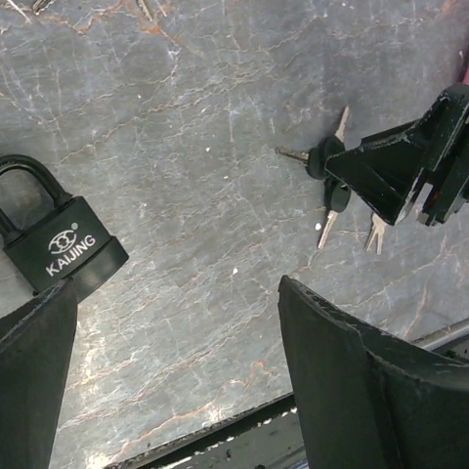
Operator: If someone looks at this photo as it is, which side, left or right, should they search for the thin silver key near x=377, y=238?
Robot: right
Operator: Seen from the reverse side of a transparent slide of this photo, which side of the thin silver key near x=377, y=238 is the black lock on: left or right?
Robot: right
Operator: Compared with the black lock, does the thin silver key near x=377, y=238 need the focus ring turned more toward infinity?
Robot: yes
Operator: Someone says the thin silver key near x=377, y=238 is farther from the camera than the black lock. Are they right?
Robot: yes
